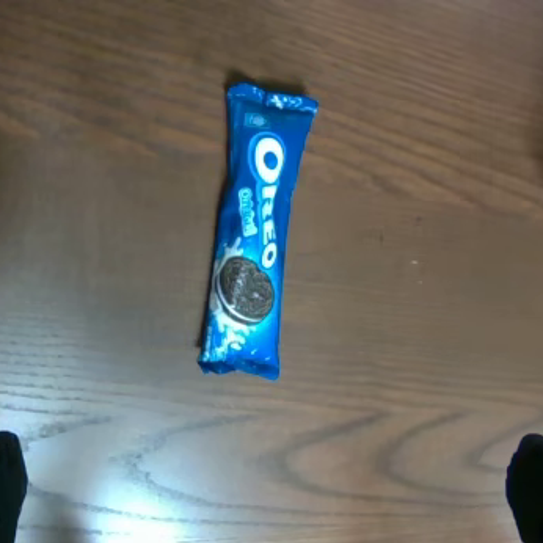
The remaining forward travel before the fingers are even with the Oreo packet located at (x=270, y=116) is 28.6 cm.
